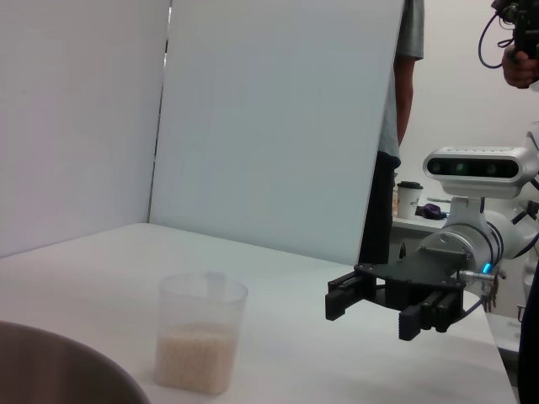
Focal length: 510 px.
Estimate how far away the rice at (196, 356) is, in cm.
40.0
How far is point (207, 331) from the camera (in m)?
0.384
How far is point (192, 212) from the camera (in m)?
0.952
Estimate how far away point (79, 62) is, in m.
0.717
